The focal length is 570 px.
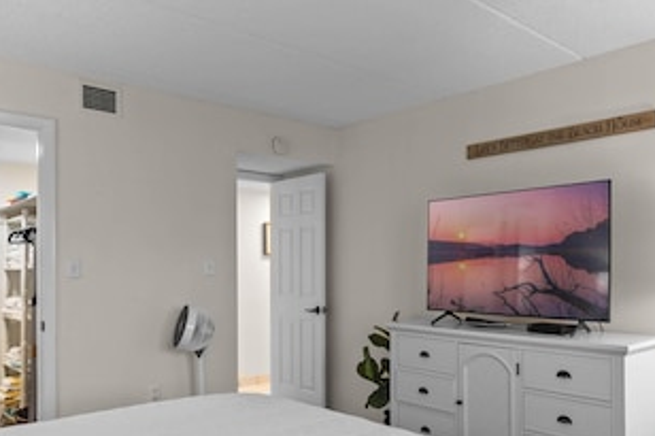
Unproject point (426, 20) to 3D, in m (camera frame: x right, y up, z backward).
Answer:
(0.48, 0.92, -2.75)

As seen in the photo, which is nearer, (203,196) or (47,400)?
(47,400)

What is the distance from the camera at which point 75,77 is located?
374 centimetres

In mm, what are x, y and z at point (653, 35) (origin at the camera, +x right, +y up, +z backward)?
(1659, 921, -2800)

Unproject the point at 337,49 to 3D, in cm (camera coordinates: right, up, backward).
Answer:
(8, 88, -317)

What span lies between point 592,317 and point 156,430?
6.77 feet

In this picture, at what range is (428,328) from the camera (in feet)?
11.0

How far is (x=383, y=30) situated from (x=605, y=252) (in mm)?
1556

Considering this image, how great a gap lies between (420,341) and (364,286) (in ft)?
3.77

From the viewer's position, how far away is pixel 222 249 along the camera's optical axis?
13.8 ft

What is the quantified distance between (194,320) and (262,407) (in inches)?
62.9

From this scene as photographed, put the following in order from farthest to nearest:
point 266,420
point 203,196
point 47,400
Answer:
point 203,196
point 47,400
point 266,420

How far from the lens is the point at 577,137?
3154mm

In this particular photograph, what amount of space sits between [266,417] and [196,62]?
2.14 metres

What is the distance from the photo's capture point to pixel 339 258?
15.6ft

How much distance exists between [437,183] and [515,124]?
0.71m

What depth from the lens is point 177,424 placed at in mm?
2132

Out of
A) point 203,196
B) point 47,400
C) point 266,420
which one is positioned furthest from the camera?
point 203,196

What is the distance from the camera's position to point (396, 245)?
425 cm

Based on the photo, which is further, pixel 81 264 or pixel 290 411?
pixel 81 264

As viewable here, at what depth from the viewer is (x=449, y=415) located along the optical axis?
3156mm

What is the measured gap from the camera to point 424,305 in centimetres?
399

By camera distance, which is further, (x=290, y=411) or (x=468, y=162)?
(x=468, y=162)
